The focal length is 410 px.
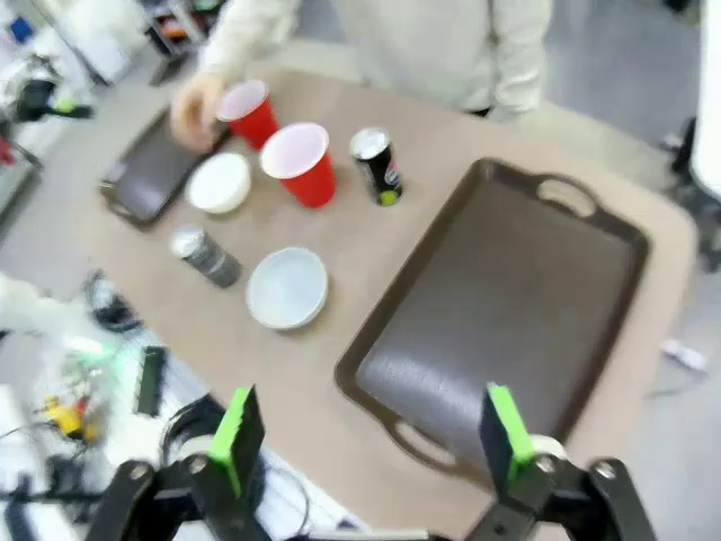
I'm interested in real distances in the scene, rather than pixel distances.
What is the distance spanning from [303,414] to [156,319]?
31.9 cm

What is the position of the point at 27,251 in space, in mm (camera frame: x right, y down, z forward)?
(-2745, -225, 2498)

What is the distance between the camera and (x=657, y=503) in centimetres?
94.2

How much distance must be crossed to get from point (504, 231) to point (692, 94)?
6.337ft

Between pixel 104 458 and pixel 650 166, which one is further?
pixel 650 166

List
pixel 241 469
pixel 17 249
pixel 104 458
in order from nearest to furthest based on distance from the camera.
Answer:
pixel 241 469 → pixel 104 458 → pixel 17 249

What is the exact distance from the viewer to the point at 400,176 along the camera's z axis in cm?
61.9

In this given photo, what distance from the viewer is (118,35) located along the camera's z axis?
3.022 meters

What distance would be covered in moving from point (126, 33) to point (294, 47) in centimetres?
224.1

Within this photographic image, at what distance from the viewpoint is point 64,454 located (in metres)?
0.693

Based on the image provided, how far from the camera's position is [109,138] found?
278.4 centimetres

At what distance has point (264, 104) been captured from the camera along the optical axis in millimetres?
633

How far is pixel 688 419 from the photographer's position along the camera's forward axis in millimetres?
1015

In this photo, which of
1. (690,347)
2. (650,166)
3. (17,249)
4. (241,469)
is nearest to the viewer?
(241,469)

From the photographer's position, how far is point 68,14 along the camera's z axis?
2.462 m

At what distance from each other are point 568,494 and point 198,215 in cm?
73.4

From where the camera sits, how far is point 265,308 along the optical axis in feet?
1.875

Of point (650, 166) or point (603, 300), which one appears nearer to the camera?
point (603, 300)

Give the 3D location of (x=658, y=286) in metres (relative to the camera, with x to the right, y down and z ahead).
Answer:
(0.388, 0.010, 0.447)

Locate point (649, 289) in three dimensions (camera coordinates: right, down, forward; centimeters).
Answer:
(37.4, 1.2, 45.0)

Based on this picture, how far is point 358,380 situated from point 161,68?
365.0 cm

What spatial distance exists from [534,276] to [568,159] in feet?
0.682

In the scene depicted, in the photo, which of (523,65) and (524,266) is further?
(523,65)
